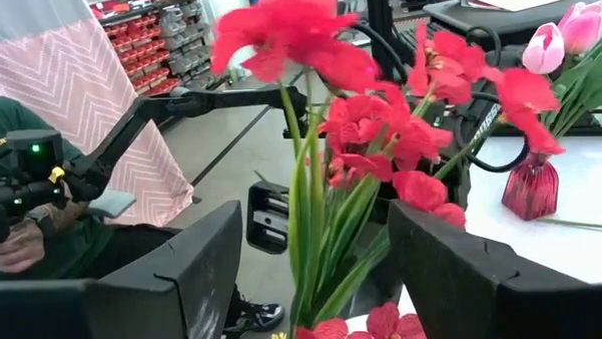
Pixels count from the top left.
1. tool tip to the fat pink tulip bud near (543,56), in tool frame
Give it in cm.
Right: 30.2 cm, then up: 3.6 cm, then forward: 31.7 cm
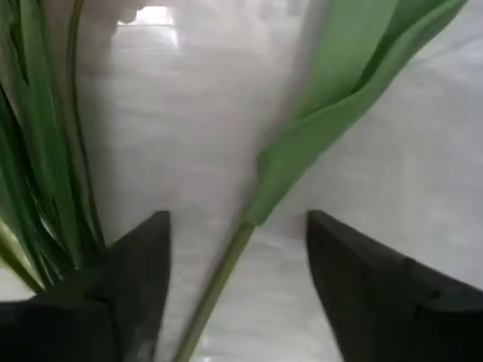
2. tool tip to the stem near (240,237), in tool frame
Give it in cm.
Right: 0.0 cm, then down: 0.3 cm, then back: 0.1 cm
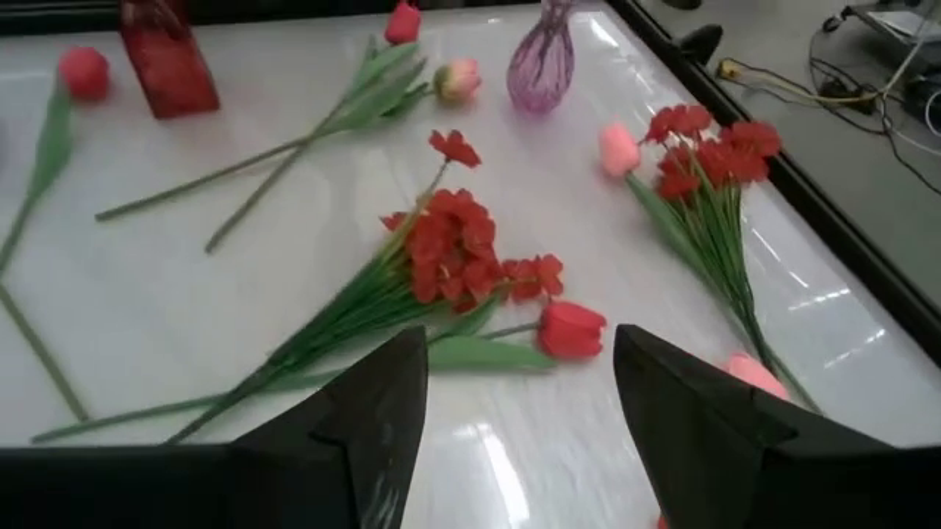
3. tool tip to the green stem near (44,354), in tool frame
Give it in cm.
Left: 27.0 cm, then down: 9.3 cm, then forward: 14.9 cm
